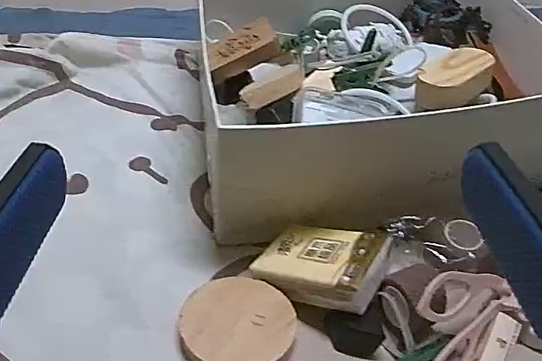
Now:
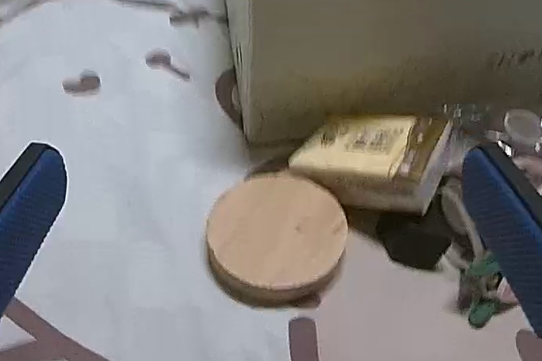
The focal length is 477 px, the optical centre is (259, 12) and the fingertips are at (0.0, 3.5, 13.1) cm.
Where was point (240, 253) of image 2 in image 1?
[205, 339]
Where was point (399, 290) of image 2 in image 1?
out of view
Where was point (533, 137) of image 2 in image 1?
[469, 245]
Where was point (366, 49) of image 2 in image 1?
[319, 174]
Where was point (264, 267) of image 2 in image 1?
[225, 352]
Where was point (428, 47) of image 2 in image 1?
[375, 170]
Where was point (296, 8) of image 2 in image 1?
[257, 144]
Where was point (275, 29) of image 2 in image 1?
[239, 158]
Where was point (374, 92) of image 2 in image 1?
[330, 204]
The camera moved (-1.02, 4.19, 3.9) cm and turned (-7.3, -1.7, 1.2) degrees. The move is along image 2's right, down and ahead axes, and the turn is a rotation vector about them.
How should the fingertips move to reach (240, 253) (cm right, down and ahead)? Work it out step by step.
In image 1: (205, 339)
Lens distortion: too large to triangulate
Estimated depth ≈ 19.5 cm
Right of the camera ≈ -0.9 cm
Down from the camera ≈ 10.8 cm
From the fingertips = (right, down, depth) - fingertips = (-0.9, 10.8, 19.5) - (0.0, 3.5, 13.1) = (-0.9, 7.3, 6.4) cm
Between the fingers? no
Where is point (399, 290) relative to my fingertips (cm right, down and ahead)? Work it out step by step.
In image 1: out of view, so can't triangulate
Estimated depth ≈ 19.1 cm
Right of the camera ≈ 6.6 cm
Down from the camera ≈ 13.1 cm
From the fingertips = (right, down, depth) - fingertips = (6.6, 13.1, 19.1) - (0.0, 3.5, 13.1) = (6.6, 9.6, 6.0) cm
Between the fingers? no
